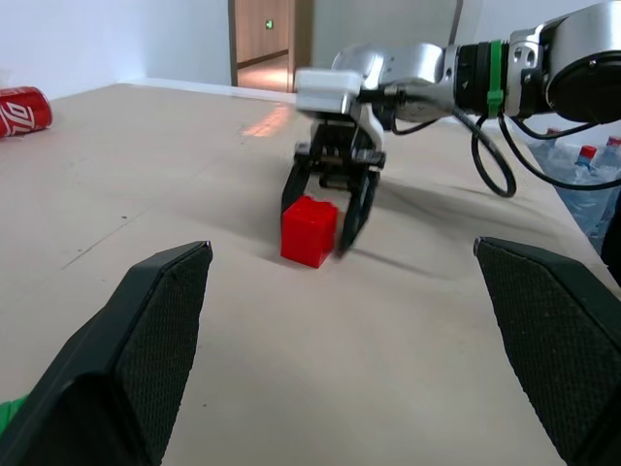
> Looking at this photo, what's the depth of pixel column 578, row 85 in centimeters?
about 26.8 centimeters
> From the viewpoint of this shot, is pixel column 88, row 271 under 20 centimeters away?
no
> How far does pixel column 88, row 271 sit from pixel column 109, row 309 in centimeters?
about 24.3 centimeters
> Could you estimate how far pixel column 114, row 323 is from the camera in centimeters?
about 6.3 centimeters
